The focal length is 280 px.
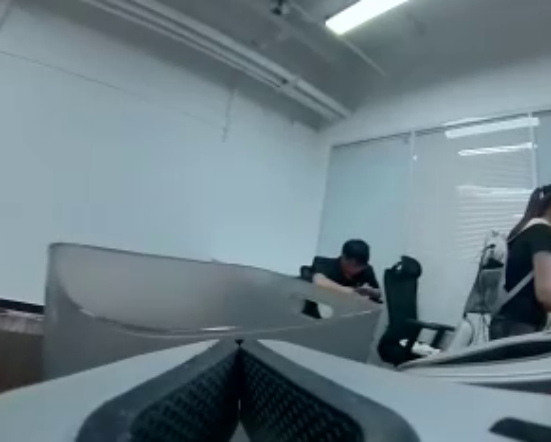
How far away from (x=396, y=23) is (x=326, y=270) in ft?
9.085

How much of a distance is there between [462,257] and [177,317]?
250.0cm

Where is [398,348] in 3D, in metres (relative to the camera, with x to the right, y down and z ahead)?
(0.905, 0.919, 1.958)

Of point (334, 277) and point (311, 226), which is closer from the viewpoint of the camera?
point (334, 277)

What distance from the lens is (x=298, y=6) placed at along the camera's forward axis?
199.5 centimetres

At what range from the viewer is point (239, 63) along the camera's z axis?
254.0 cm

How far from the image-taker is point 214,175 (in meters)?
2.867

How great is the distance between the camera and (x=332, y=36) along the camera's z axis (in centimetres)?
302.7

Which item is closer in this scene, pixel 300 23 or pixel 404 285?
pixel 404 285

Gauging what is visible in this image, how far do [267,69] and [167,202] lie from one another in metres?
1.681

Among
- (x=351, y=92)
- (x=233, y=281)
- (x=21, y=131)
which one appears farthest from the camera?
(x=351, y=92)

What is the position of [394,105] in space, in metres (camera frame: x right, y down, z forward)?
(1.330, -1.238, 2.916)

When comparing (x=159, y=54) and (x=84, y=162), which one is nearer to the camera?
(x=84, y=162)

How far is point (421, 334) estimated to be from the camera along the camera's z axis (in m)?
2.339

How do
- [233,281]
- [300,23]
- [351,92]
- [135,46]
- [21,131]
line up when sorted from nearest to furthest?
[233,281]
[21,131]
[135,46]
[300,23]
[351,92]

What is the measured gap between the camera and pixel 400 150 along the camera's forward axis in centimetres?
281.2

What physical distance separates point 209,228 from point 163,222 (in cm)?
48.1

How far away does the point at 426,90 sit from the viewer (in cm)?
263.4

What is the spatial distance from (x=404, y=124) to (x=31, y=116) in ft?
11.600

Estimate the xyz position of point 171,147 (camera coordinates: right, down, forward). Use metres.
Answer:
(-0.999, -0.717, 2.569)

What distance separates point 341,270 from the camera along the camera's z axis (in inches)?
86.62

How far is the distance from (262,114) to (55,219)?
2455 mm

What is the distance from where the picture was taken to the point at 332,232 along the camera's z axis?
333.8 centimetres
